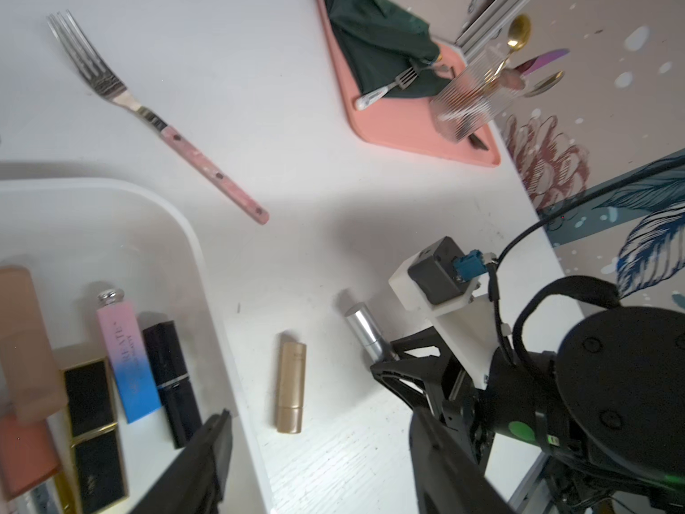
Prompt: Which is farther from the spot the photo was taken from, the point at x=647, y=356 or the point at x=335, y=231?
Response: The point at x=335, y=231.

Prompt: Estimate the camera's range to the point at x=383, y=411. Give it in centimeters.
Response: 30.3 centimetres.

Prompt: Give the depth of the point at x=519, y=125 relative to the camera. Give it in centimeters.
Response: 74.0 centimetres.

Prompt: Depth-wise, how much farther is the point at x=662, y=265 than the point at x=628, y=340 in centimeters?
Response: 47.8 centimetres.

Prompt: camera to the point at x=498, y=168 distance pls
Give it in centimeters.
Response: 64.0 centimetres.

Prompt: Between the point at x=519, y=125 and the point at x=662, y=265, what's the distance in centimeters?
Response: 37.8 centimetres.

